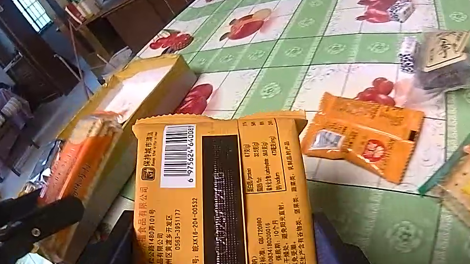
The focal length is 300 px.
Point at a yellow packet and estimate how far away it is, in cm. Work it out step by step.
Location: (220, 215)
Opposite edges: (134, 218), (311, 216)
Apparent size = √((311 − 134)² + (218 − 216)²) = 177 px
Real size ≈ 6.5 cm
Depth = focal length × real size / apparent size = 300 × 6.5 / 177 = 11.0 cm
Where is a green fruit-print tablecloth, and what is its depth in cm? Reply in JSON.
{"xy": [311, 47], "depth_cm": 32.0}
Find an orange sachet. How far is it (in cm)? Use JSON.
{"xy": [364, 139], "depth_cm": 19.4}
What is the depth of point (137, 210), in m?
0.105
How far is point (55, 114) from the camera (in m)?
3.236
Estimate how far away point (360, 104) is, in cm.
22.2
